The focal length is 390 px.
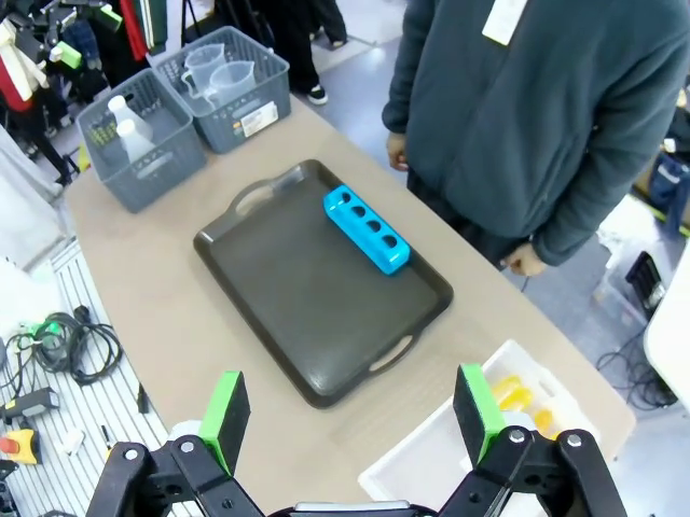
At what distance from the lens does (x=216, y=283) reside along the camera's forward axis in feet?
2.178

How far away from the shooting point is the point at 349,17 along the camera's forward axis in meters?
2.600

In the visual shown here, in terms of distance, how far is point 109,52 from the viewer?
1354 millimetres

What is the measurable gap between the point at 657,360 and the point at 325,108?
2036mm

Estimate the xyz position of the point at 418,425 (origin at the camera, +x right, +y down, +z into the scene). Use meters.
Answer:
(0.109, 0.237, 0.542)

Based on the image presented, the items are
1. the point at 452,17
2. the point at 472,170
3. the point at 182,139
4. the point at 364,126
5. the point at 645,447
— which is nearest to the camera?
the point at 452,17

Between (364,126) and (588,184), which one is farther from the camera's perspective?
(364,126)

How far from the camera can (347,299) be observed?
24.84 inches

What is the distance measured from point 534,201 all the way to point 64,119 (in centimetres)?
301.6

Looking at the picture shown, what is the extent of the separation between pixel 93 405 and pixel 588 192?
1042mm

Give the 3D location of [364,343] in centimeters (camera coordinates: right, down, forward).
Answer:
(3.0, 11.9, 59.9)

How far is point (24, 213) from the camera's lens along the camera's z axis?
1.478 metres

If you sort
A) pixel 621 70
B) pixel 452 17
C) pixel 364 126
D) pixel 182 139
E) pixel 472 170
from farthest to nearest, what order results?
pixel 364 126 > pixel 182 139 > pixel 472 170 > pixel 452 17 > pixel 621 70

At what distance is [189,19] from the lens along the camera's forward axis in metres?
2.223

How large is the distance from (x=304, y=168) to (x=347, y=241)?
0.179 metres

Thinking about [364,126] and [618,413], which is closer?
[618,413]

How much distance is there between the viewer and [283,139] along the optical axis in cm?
80.5

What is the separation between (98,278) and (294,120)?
1.779ft

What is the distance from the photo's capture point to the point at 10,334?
688 mm

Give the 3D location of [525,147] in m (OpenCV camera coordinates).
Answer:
(0.278, -0.184, 0.542)

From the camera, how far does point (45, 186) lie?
1.808m

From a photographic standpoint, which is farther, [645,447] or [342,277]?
[645,447]

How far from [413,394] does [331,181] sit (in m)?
0.407
